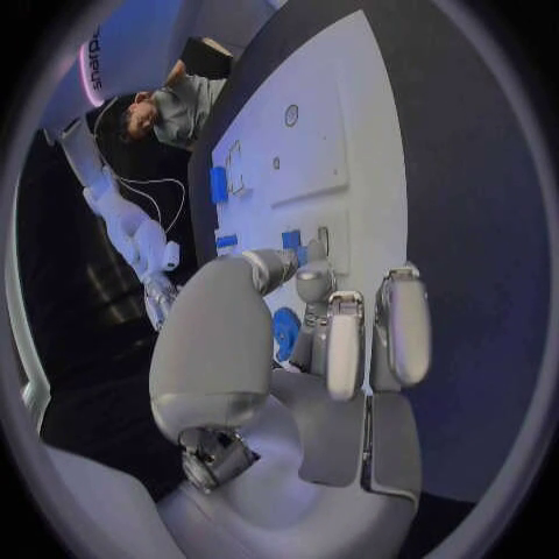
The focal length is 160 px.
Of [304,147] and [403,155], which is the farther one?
[304,147]

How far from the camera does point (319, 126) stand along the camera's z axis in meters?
0.126

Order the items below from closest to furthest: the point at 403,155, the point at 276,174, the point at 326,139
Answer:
the point at 403,155
the point at 326,139
the point at 276,174

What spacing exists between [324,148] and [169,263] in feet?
1.109

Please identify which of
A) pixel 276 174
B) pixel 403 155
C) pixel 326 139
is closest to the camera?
pixel 403 155

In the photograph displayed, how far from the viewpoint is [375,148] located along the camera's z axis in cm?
10.2

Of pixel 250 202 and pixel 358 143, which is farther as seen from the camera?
pixel 250 202

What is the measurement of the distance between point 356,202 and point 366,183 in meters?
0.016

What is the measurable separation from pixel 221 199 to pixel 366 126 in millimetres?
274

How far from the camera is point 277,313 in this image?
235 millimetres

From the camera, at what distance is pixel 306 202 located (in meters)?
0.166

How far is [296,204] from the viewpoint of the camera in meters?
0.177

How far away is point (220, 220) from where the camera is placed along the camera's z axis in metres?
0.347

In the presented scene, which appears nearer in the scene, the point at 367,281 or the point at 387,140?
the point at 387,140

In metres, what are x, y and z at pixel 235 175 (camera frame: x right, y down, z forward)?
(-0.075, -0.136, 0.230)

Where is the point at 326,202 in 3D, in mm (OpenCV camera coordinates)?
(45, -63, 149)

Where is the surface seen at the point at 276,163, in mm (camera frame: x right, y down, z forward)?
(-7, -116, 177)

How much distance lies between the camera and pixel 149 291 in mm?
270

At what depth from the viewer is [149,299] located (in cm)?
26.8

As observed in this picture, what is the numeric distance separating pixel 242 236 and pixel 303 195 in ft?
0.491

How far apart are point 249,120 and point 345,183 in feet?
0.618

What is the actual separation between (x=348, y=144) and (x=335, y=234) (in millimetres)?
70

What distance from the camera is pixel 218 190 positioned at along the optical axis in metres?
0.282
